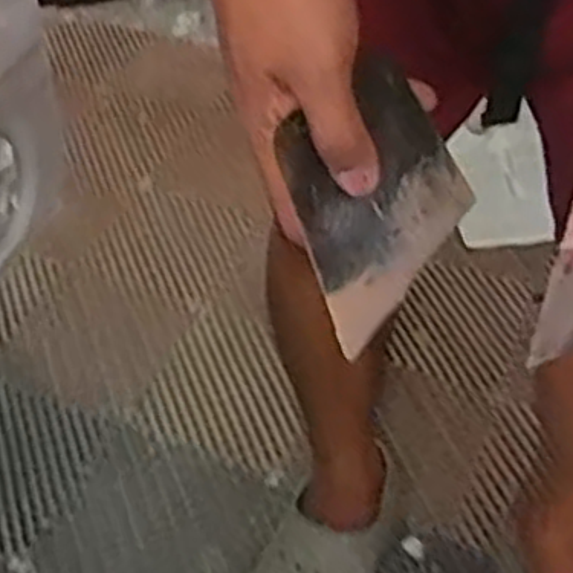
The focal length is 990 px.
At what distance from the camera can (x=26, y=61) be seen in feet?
2.043

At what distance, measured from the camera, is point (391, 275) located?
0.446 meters

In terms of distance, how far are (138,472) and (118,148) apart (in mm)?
607

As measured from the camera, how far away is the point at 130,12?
188.1cm

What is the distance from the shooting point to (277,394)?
1235mm

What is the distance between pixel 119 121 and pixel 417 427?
750 mm

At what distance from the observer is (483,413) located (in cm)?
119.4

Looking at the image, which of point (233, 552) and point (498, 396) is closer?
point (233, 552)

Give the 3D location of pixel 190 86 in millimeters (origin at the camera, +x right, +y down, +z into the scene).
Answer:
(-164, -341, 1667)

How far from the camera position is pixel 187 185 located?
1511 mm

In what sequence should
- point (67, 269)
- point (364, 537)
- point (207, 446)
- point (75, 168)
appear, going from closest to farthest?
point (364, 537), point (207, 446), point (67, 269), point (75, 168)

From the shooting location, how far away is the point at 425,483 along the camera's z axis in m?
1.131

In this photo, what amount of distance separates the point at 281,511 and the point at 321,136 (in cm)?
77.1

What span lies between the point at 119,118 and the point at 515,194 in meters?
0.666

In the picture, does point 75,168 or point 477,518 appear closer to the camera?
point 477,518

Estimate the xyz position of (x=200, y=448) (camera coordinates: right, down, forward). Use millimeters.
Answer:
(-100, 187, 1175)

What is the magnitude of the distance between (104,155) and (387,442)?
686 mm

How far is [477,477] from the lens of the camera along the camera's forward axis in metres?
1.131

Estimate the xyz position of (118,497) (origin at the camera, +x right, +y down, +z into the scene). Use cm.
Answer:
(-18.7, 23.3, 112.8)

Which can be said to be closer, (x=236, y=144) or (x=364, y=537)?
(x=364, y=537)

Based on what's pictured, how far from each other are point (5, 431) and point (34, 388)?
6.7 centimetres

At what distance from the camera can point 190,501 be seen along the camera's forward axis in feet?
3.691

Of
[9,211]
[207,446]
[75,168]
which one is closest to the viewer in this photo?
[9,211]
